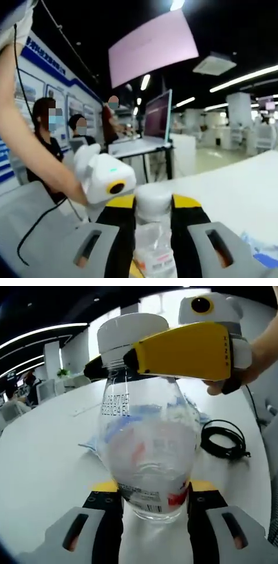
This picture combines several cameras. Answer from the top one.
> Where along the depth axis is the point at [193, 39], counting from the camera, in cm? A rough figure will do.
About 36 cm.
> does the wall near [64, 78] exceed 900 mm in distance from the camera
yep
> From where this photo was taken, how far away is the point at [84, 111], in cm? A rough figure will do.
I'd say 343 cm.
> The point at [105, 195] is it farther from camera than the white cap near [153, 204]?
yep
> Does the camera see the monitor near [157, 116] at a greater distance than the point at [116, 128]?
nope
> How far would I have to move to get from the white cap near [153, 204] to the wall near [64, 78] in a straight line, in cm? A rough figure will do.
Around 289 cm, point to point.
